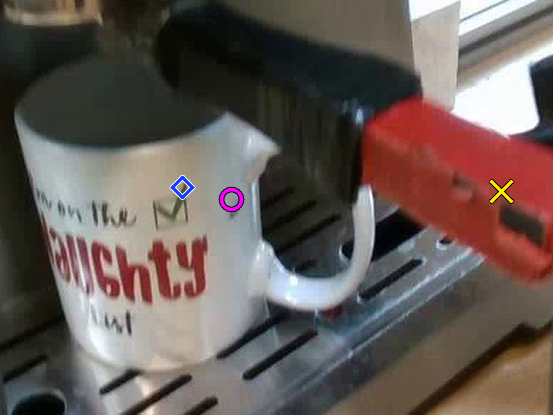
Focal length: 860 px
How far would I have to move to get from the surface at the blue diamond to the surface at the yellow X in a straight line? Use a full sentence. The distance of the surface at the blue diamond from the surface at the yellow X is about 14.1 cm.
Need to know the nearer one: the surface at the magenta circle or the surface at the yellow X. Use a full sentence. Between the surface at the yellow X and the surface at the magenta circle, the nearer to the camera turns out to be the surface at the yellow X.
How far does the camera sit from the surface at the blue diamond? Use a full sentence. Along the camera's viewing axis, the surface at the blue diamond is 28.0 cm out.
